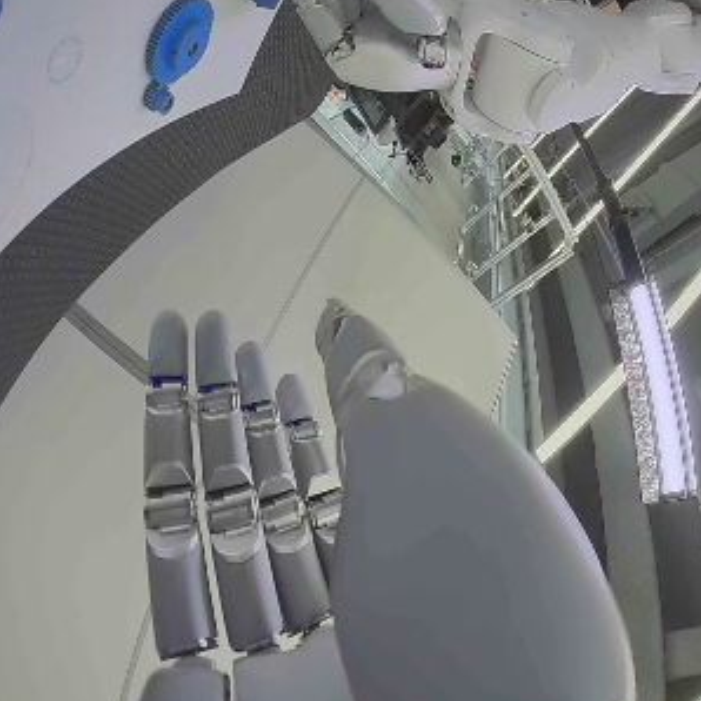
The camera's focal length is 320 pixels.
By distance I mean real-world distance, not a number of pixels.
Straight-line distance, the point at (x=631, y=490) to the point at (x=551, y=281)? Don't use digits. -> seven feet
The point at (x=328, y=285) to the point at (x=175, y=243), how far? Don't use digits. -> two feet
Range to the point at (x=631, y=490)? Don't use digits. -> five feet
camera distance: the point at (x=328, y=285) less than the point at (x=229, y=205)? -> no
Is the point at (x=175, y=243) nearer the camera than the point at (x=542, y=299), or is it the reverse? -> the point at (x=175, y=243)
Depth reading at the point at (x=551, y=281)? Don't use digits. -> ten feet
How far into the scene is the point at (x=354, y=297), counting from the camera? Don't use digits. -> four feet
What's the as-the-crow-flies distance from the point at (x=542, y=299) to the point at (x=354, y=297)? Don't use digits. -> nine feet
